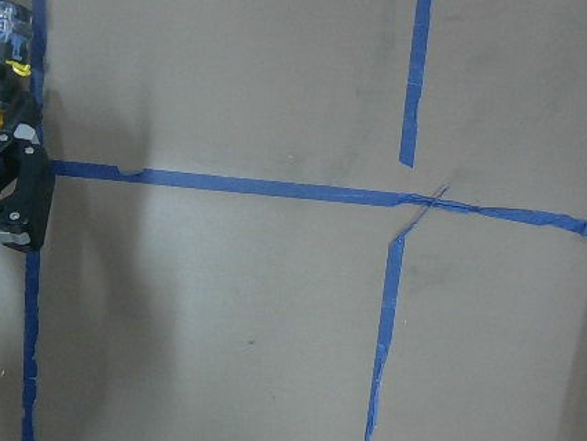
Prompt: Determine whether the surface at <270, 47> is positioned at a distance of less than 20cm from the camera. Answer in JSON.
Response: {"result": false}

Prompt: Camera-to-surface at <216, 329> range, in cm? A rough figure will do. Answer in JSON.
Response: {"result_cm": 45}

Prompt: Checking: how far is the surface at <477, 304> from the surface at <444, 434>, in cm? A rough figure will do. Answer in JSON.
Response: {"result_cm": 10}

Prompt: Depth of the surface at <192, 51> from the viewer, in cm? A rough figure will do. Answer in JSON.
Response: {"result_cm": 42}

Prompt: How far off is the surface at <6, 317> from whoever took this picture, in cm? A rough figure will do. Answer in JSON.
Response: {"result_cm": 45}

